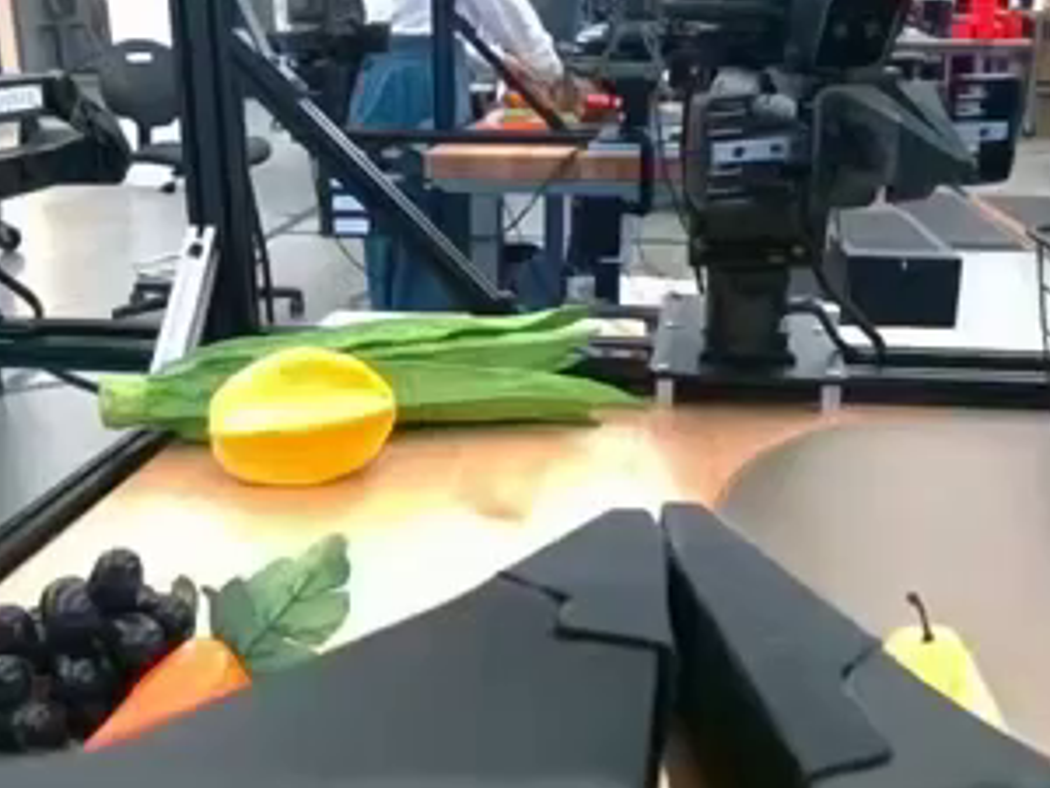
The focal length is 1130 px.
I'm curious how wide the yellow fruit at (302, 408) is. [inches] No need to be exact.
4 in.

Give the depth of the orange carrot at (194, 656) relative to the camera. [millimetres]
384 mm.

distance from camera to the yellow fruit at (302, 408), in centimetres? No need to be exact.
61 cm.

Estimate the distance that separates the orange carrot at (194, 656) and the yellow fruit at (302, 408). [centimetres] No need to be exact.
24 cm.

